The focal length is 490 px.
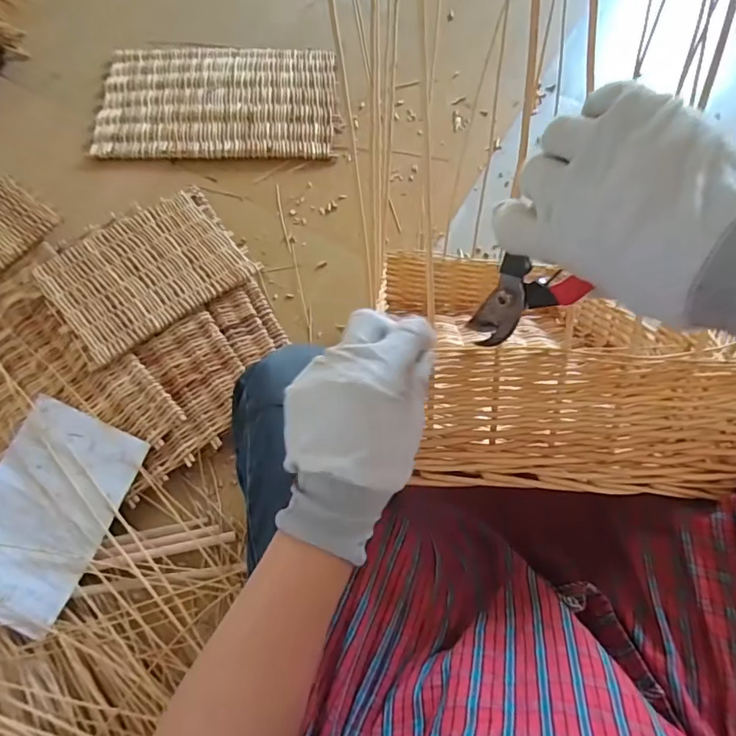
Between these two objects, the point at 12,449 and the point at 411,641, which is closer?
the point at 411,641

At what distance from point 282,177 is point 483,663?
95.4 centimetres

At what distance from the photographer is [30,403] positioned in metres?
0.84

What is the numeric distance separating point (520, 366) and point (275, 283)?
2.187 feet

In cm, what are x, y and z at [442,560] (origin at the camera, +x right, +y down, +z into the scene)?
(7.6, 19.6, 50.3)

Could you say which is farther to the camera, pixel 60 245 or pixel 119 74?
pixel 119 74

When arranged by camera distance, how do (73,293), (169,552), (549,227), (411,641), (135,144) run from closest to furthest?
(549,227)
(411,641)
(169,552)
(73,293)
(135,144)

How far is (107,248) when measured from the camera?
2.999 feet

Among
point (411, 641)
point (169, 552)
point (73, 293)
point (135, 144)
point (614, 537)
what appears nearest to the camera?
point (411, 641)

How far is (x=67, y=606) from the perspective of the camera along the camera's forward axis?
73.9 centimetres

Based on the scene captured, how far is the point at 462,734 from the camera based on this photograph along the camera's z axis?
32.2 centimetres

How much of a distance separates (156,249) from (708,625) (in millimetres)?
953

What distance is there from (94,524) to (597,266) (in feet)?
2.65

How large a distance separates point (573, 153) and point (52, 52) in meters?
1.41

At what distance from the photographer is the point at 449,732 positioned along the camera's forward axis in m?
0.33

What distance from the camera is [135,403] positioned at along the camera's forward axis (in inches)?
32.36

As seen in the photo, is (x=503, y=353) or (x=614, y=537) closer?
(x=503, y=353)

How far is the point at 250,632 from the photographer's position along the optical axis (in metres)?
0.30

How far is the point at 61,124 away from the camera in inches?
48.58

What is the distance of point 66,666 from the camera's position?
73.7 centimetres

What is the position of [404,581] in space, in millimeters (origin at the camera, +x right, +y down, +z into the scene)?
(34, 197, 456)

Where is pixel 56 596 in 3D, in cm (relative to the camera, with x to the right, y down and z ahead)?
(-46.7, 34.2, 74.0)

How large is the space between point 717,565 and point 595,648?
0.13 meters
